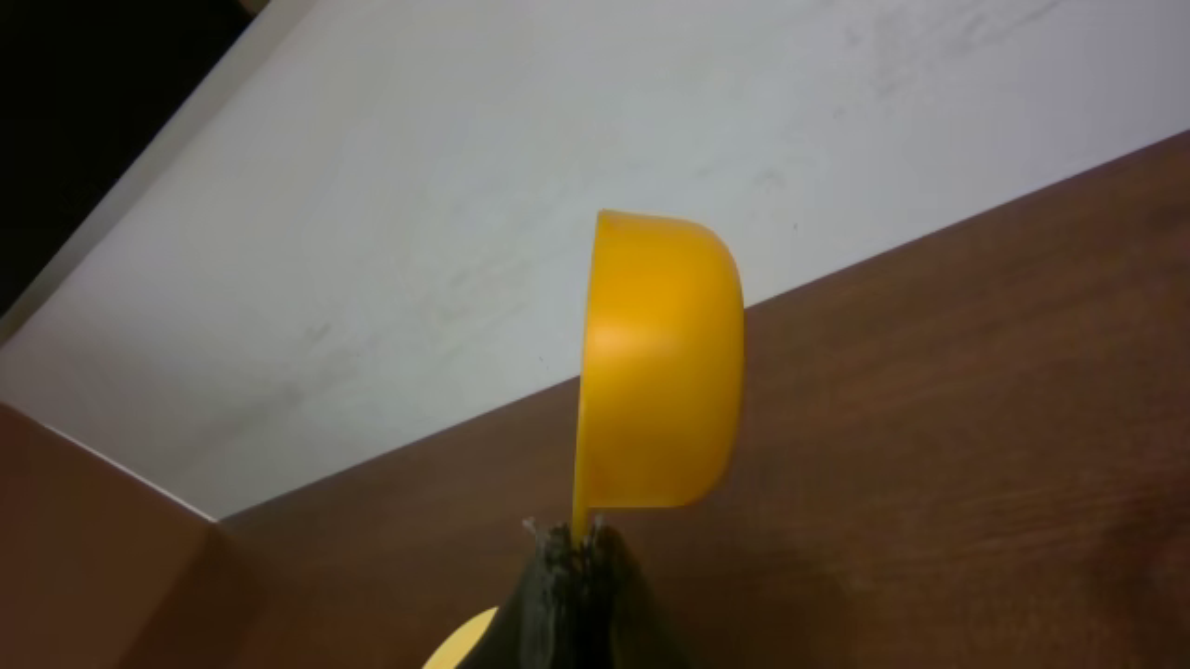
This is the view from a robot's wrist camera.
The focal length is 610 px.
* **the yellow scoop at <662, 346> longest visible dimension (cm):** 5.0
